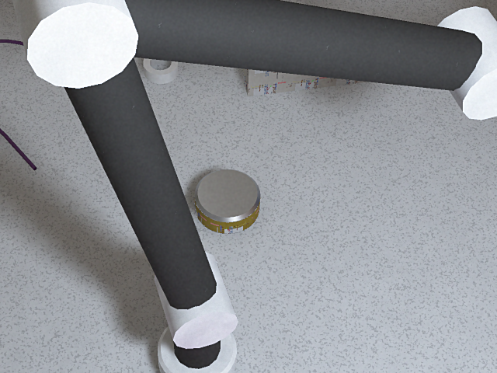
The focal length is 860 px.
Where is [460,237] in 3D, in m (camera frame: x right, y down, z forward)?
(0.275, 0.066, 1.115)

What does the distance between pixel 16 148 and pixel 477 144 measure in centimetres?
64.3

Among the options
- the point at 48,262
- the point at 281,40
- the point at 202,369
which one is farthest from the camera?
the point at 48,262

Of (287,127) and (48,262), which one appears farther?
(287,127)

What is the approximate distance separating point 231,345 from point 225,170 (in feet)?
0.829

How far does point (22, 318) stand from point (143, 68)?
0.437 metres

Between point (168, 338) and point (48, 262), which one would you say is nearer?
point (168, 338)

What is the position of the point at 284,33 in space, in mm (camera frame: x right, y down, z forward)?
(26, -108, 611)

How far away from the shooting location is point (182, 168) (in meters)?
1.170

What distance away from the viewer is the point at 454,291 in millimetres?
1066

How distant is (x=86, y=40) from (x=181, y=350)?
0.490 m

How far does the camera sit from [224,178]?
1117 millimetres

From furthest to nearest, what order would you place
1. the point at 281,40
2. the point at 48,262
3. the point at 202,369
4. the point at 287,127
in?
1. the point at 287,127
2. the point at 48,262
3. the point at 202,369
4. the point at 281,40

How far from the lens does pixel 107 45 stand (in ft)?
1.736

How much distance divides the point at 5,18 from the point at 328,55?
2.764ft

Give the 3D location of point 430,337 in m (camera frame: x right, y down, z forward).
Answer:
(0.217, 0.180, 1.026)

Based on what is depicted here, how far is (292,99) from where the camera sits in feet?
4.117

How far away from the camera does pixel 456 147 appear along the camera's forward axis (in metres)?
1.209

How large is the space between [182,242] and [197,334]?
15.2cm

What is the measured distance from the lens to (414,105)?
1.255 m

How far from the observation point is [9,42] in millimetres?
1303

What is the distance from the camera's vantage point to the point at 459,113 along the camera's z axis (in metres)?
1.248

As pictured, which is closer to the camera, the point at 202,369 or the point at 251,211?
the point at 202,369
